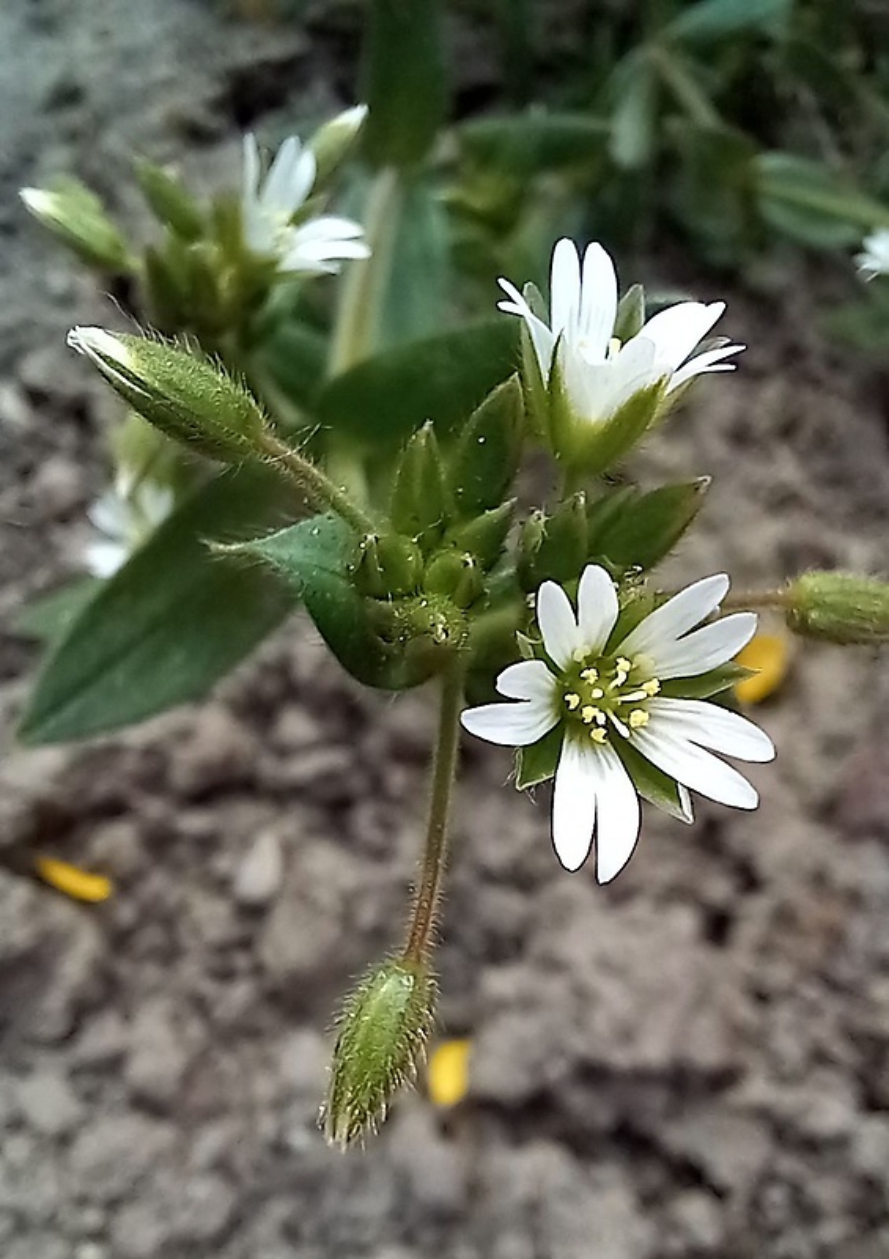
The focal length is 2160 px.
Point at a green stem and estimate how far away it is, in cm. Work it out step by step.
Location: (436, 817)
Endpoints: (417, 959), (458, 660)
Size in the image = √((458 - 417)² + (959 - 660)²) = 302 px
Actual size ≈ 1.4 cm
Depth = focal length · actual size / size in the image = 2160 · 1.4 / 302 = 10.0 cm
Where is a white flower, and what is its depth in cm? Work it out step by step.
Location: (625, 710)
Endpoints: (571, 867), (682, 590)
Size in the image = √((682 - 571)² + (867 - 590)²) = 298 px
Actual size ≈ 1.3 cm
Depth = focal length · actual size / size in the image = 2160 · 1.3 / 298 = 9.4 cm
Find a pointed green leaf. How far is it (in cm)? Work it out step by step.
Location: (164, 619)
Endpoints: (44, 742), (284, 490)
Size in the image = √((284 - 44)² + (742 - 490)²) = 348 px
Actual size ≈ 1.9 cm
Depth = focal length · actual size / size in the image = 2160 · 1.9 / 348 = 11.8 cm
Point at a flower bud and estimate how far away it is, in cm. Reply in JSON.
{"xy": [177, 392], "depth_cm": 9.6}
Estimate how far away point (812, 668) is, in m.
0.140
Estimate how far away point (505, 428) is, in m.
0.097
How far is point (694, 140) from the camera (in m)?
0.136
